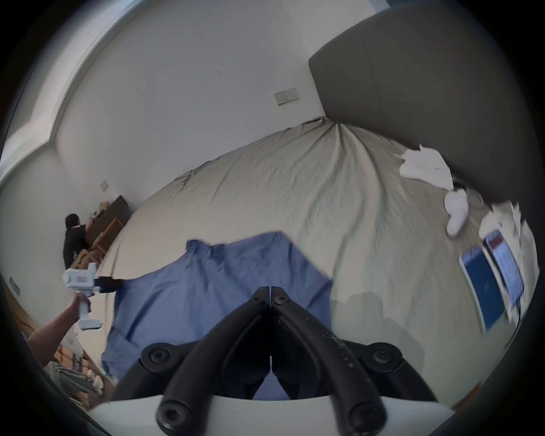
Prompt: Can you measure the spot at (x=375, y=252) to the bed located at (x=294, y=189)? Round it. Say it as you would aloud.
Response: Eleven inches

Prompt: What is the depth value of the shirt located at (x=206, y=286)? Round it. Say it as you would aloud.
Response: Twelve inches

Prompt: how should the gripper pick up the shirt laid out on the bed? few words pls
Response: pinch a fabric edge, lift gently

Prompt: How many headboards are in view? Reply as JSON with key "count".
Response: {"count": 1}

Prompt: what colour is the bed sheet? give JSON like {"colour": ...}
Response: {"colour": "beige"}

